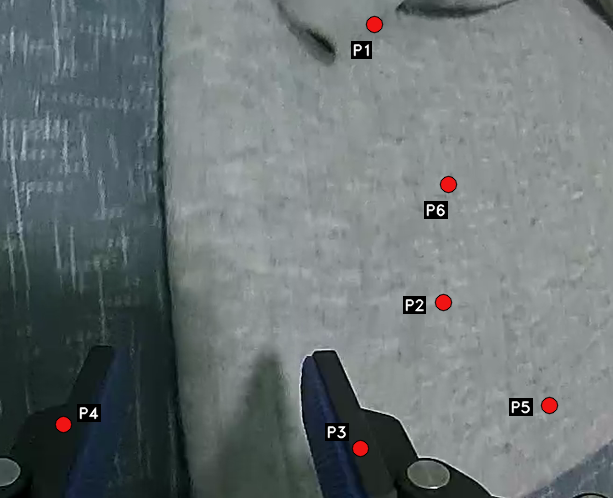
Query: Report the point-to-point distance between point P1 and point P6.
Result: around 6.7 centimetres
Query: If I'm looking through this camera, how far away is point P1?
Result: around 21.4 centimetres
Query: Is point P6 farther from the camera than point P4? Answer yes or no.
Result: yes
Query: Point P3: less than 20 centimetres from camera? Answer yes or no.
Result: yes
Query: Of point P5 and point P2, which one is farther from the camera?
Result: point P5
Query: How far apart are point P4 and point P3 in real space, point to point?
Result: around 4.9 centimetres
